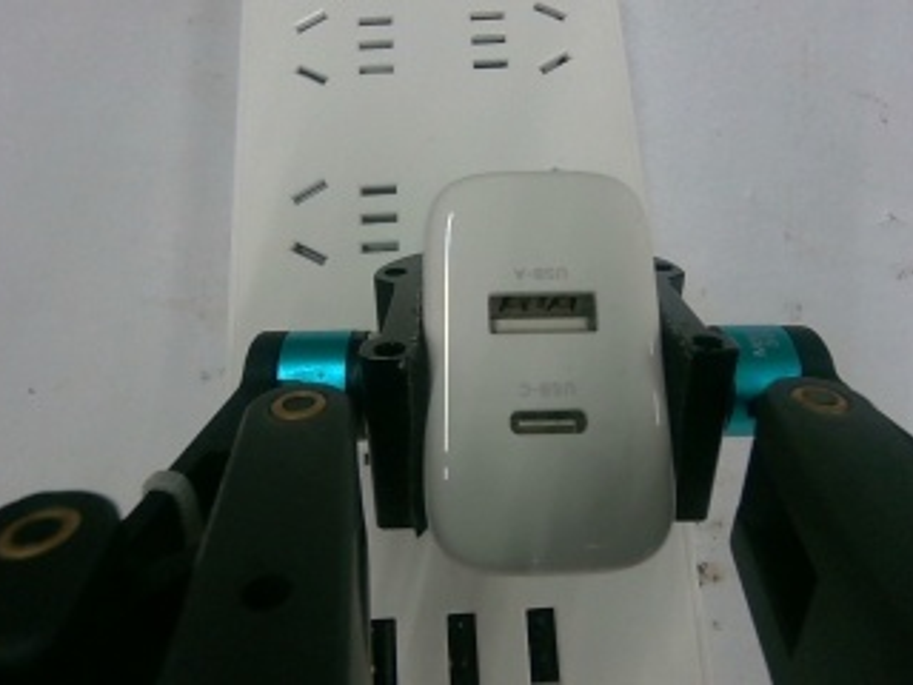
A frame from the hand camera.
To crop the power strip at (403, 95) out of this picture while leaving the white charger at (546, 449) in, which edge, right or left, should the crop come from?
left
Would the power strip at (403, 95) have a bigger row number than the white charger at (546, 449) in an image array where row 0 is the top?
no
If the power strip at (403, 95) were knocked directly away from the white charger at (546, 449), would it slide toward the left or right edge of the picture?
left
